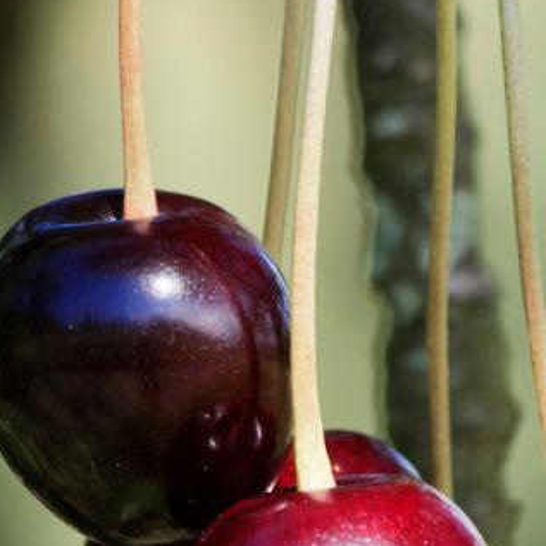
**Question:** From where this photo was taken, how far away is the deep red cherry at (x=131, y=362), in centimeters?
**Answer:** approximately 18.9 cm

